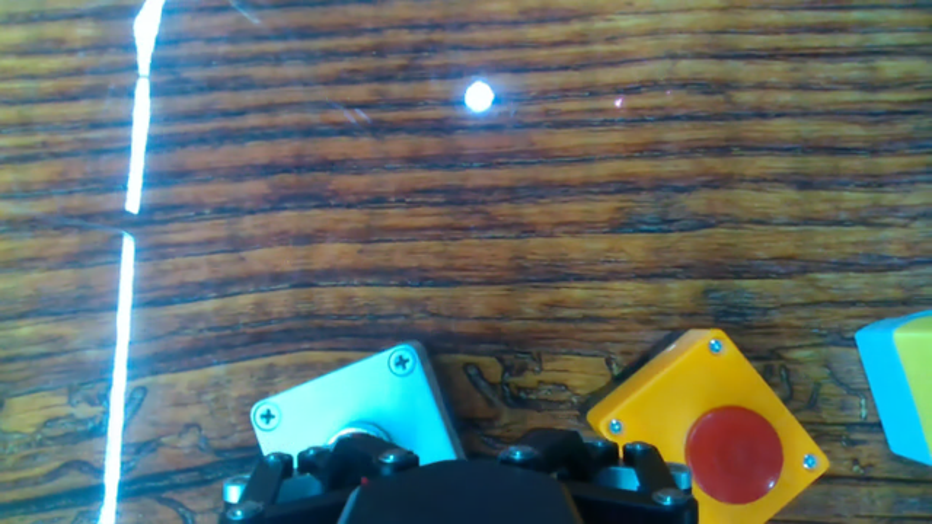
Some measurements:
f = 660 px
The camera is 14.4 inches above the table.
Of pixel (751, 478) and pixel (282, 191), pixel (751, 478) is higher.
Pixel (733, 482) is 3.5 inches above the table.
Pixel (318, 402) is 3.3 inches above the table.
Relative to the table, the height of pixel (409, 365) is 3.3 inches.
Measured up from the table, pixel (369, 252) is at 0.0 inches.
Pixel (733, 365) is 2.6 inches above the table.
